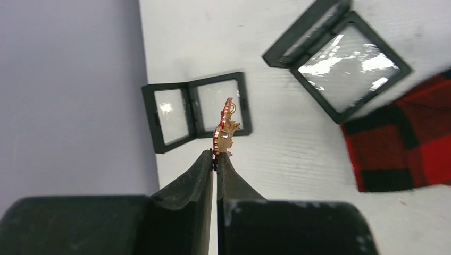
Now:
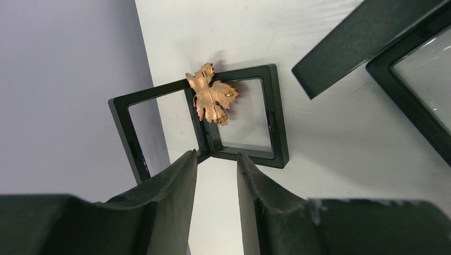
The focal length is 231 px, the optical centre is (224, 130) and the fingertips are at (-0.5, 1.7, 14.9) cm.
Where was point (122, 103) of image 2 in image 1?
[149, 89]
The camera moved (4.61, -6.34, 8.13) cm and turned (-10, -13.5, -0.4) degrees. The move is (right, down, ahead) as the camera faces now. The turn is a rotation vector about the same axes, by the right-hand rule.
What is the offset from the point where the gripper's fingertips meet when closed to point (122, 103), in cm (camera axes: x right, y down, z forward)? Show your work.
In image 1: (149, 89)
Lens distortion: small
With the camera's turn undone = (149, 89) rotated by (10, 13.5, 0.4) degrees = (204, 48)
Shift in x = 204 - 122 = 82 px
Pixels from centre = 204 - 224 = -20 px
Depth = (focal length * move right - pixels from centre * move ahead) / shift = (231 * 4.61 - (-20) * 8.13) / 82 = (1064.91 - (-162.6)) / 82 = 1227.51 / 82 = 15.0 cm
Right of the camera = (x - centre x) * depth / focal length = (122 - 224) * 15.0 / 231 = -6.6 cm
Down from the camera = (y - centre y) * depth / focal length = (103 - 130) * 15.0 / 231 = -1.8 cm
From the fingertips = (right, down, depth) - fingertips = (-6.6, -1.8, 15.0) - (-0.5, 1.7, 14.9) = (-6.1, -3.5, 0.1) cm
Would the fingertips close on that exact spot? no
